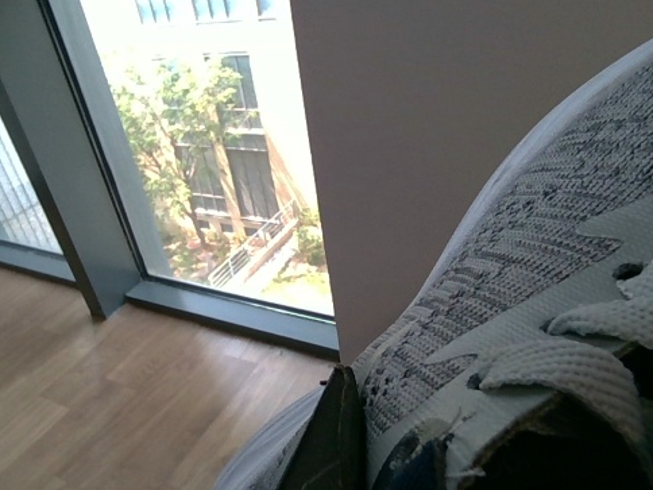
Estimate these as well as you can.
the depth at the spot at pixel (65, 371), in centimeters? 130.4 cm.
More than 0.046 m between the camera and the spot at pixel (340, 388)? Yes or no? Yes.
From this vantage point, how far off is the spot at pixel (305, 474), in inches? 2.7 in.
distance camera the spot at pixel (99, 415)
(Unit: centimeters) 115.4 cm.
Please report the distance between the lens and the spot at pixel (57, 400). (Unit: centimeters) 121.3 cm.
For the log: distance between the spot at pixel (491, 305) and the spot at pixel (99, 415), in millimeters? 1243 mm.
